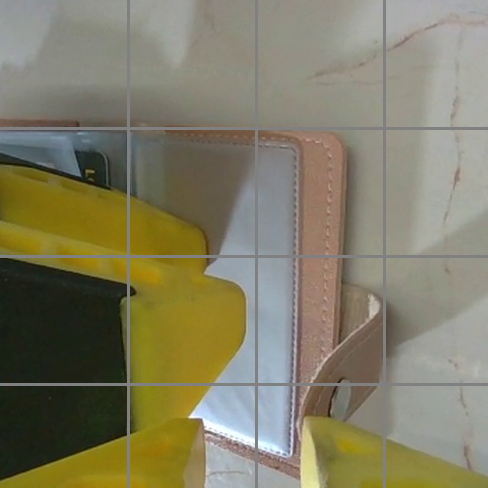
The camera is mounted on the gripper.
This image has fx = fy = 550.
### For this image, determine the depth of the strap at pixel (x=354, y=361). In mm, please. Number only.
127

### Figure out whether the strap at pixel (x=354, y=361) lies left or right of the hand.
right

